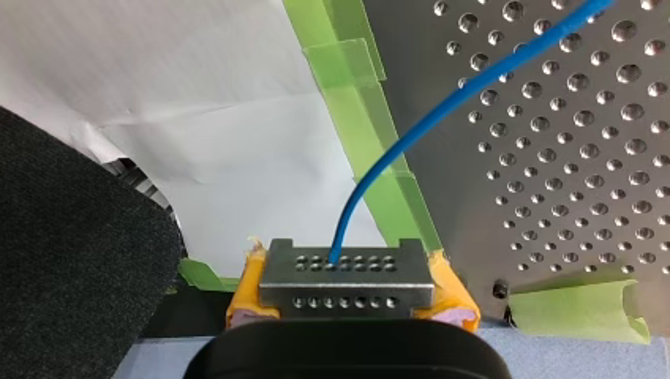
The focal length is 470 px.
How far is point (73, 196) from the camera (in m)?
0.46
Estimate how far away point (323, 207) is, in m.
0.36
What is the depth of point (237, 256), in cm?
47.9
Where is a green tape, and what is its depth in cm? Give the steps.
Position in the image: (577, 311)
Edge pixels: (516, 325), (626, 313)
Span in pixels = sqrt((626 - 516)^2 + (325 - 313)^2) = 111 px
Physical span ≈ 7.7 cm
Depth = focal length * physical span / span in pixels = 470 * 7.7 / 111 = 32.6 cm
